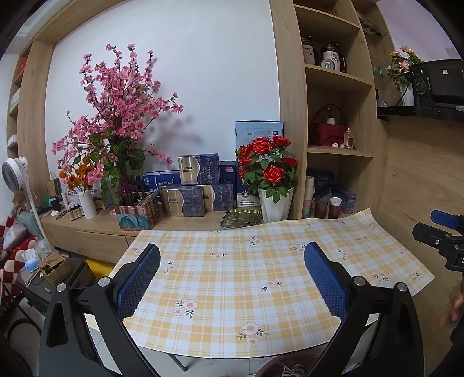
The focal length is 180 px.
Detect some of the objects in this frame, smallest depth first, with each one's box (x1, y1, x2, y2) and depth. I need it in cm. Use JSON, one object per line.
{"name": "yellow plaid tablecloth", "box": [110, 209, 434, 358], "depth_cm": 45.1}
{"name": "red rose plant", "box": [236, 135, 297, 203], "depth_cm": 69.3}
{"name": "glass bottle", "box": [344, 125, 354, 149], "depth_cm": 75.3}
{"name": "white vase", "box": [259, 188, 294, 223], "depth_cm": 82.4}
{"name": "pink blossom plant", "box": [52, 44, 183, 203], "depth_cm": 83.2}
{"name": "red handbag", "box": [309, 104, 347, 147], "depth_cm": 86.0}
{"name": "cardboard box", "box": [332, 187, 356, 214], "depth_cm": 86.9}
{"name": "white vase", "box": [78, 190, 97, 220], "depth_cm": 92.9}
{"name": "cardboard box", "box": [178, 153, 220, 185], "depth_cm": 93.2}
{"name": "metal tray", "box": [220, 208, 263, 229], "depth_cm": 94.2}
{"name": "cardboard box", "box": [235, 121, 283, 149], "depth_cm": 95.0}
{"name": "cardboard box", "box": [161, 184, 205, 217], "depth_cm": 95.4}
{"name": "cardboard box", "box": [219, 161, 238, 208], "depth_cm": 99.7}
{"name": "cardboard box", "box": [202, 184, 234, 212], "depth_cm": 99.8}
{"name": "cardboard box", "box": [307, 168, 335, 199], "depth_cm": 102.6}
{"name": "blue gift box", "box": [142, 170, 181, 202], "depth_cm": 103.5}
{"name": "cardboard box", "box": [236, 169, 260, 207], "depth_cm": 105.7}

